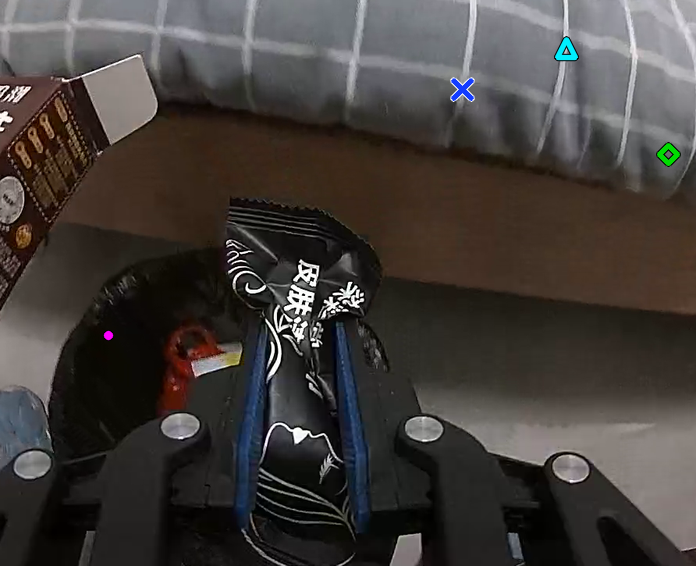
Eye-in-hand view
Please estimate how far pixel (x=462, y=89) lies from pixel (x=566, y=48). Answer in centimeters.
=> 5.8
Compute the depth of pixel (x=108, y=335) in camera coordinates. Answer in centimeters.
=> 38.9
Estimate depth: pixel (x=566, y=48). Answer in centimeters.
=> 18.9
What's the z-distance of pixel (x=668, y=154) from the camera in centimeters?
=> 20.8
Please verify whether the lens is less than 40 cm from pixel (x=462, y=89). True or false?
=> True.
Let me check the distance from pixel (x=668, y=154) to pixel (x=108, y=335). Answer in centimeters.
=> 43.8
